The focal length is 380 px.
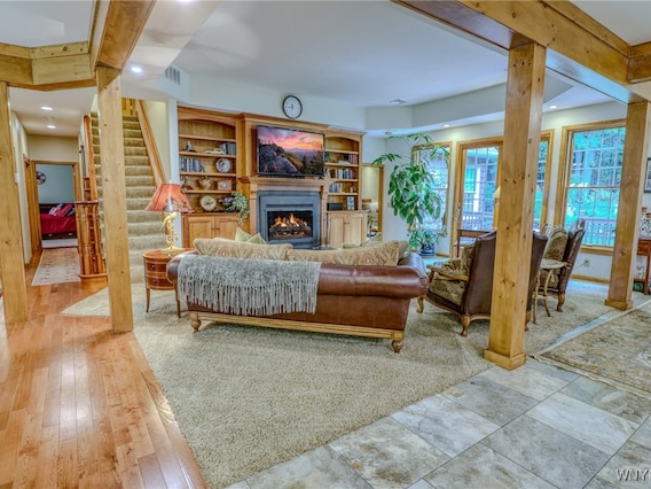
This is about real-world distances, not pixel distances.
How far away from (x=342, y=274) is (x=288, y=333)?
0.88 meters

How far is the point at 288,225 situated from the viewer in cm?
710

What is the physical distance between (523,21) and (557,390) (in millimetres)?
2405

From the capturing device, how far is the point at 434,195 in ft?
25.1

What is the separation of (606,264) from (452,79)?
11.8 ft

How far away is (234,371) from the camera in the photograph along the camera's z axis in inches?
107

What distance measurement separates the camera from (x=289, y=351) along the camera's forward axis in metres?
3.06

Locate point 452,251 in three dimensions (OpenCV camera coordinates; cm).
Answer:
(252, 15, 765)

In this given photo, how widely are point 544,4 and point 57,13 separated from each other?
3700mm

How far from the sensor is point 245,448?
1888 millimetres

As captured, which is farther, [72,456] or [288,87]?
[288,87]

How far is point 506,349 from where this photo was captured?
2.85m

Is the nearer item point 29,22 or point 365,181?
point 29,22

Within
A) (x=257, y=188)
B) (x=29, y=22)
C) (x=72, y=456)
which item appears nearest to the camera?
(x=72, y=456)

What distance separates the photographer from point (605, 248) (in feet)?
19.1

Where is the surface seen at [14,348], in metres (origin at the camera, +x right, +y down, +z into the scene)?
(-2.54, 0.84, 3.05)

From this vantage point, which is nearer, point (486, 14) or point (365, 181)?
point (486, 14)

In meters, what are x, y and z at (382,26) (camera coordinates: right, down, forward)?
(0.57, -2.21, 3.89)

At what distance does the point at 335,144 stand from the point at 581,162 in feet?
14.5

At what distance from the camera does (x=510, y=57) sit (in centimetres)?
275

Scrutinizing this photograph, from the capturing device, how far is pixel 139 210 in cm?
600

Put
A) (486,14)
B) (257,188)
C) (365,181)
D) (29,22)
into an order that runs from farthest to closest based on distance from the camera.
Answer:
(365,181)
(257,188)
(29,22)
(486,14)

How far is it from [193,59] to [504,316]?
4.67 metres
